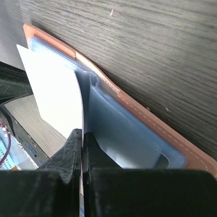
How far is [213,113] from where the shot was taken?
0.087 m

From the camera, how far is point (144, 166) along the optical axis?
12.3cm

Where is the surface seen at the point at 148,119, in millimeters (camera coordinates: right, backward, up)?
(20, -109, -5)

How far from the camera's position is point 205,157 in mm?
97

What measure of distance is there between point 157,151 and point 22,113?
289 millimetres

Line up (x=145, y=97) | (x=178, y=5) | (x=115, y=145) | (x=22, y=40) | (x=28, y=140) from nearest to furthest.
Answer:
(x=178, y=5) → (x=145, y=97) → (x=115, y=145) → (x=22, y=40) → (x=28, y=140)

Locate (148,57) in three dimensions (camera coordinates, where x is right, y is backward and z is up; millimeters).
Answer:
(18, -97, 23)

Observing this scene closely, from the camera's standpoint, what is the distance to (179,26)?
7.9 cm

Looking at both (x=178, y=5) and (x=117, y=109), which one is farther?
(x=117, y=109)

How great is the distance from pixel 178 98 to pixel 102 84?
47 millimetres

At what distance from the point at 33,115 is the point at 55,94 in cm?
13.7

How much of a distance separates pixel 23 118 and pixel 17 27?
202mm

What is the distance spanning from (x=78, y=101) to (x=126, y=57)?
5.7 centimetres

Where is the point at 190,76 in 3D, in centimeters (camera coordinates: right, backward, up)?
(3.2, -8.6, 1.3)

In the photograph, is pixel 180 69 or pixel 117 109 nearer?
pixel 180 69

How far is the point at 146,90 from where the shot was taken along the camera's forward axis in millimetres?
107

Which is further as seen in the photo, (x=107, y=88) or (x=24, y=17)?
(x=24, y=17)

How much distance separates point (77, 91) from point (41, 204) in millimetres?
115

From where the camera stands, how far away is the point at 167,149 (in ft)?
0.345

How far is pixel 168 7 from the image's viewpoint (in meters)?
0.079

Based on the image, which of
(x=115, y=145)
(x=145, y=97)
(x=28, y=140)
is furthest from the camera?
(x=28, y=140)

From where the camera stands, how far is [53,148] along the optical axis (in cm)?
29.9

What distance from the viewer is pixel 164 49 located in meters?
0.088
